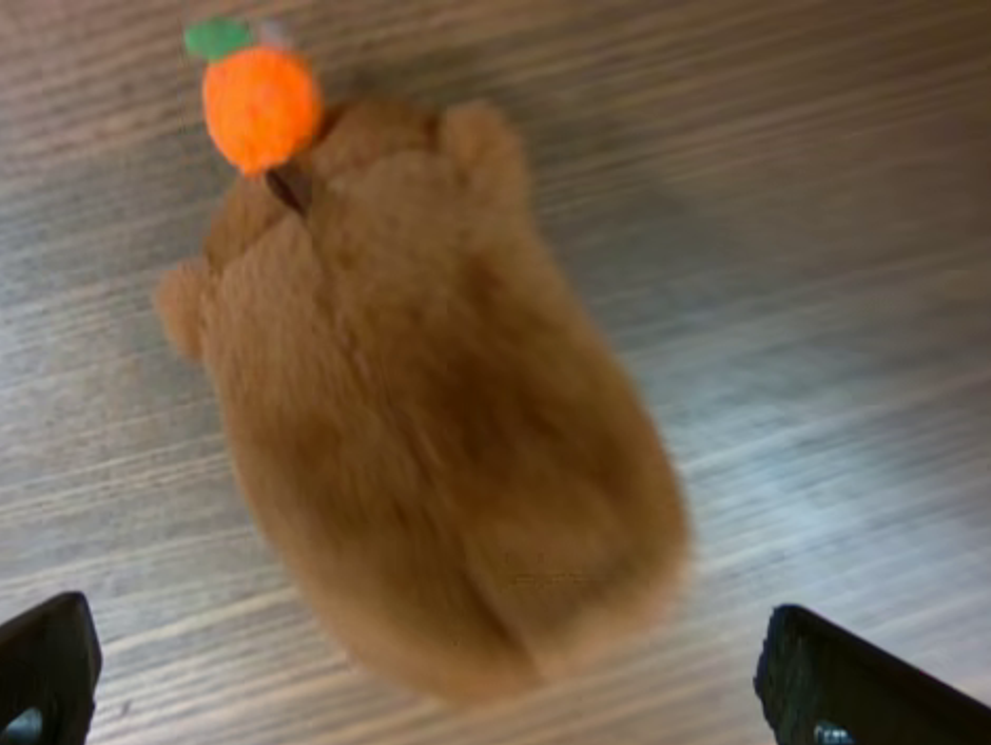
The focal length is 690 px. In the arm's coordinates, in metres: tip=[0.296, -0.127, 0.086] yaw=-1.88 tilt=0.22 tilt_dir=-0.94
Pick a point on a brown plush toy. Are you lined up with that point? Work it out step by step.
Brown plush toy: pixel (454, 471)
Going straight down, the gripper lands at: (433, 601)
Gap right in the picture ≈ 0.003 m
Gap up in the picture ≈ 0.020 m
Picture right, in the arm's axes = (cos(yaw), sin(yaw)) = (cos(-1.88), sin(-1.88)) = (-0.304, -0.953)
Picture up, in the arm's axes = (-sin(yaw), cos(yaw)) = (0.953, -0.304)
Move = gap right · picture right + gap up · picture up = 0.003 · (-0.304, -0.953) + 0.020 · (0.953, -0.304) = (0.018, -0.009) m
Goal = tip + move = (0.296, -0.127) + (0.018, -0.009) = (0.314, -0.136) m
Length of the move = √(0.018² + (-0.009)²) = 0.02012 m
Lined up (within 0.02 m)? 0.02012 ≥ 0.02, so no
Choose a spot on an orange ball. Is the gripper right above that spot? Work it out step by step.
Orange ball: pixel (262, 93)
Going straight down, the gripper lands at: (433, 601)
Gap right in the picture ≈ -0.026 m
Gap up in the picture ≈ 0.075 m
Picture right, in the arm's axes = (cos(yaw), sin(yaw)) = (cos(-1.88), sin(-1.88)) = (-0.304, -0.953)
Picture up, in the arm's axes = (-sin(yaw), cos(yaw)) = (0.953, -0.304)
Move = gap right · picture right + gap up · picture up = -0.026 · (-0.304, -0.953) + 0.075 · (0.953, -0.304) = (0.079, 0.002) m
Goal = tip + move = (0.296, -0.127) + (0.079, 0.002) = (0.375, -0.125) m
Length of the move = √(0.079² + 0.002²) = 0.079 m
Lined up (within 0.02 m)? 0.079 ≥ 0.02, so no
